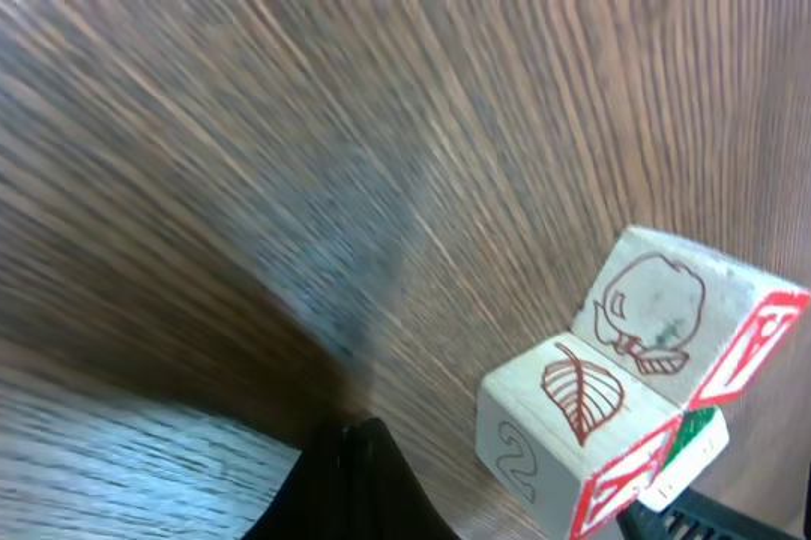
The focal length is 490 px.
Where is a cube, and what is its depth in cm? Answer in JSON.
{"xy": [578, 426], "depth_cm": 9.8}
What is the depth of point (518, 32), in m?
0.07
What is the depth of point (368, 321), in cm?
8.6
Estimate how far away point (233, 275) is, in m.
0.07
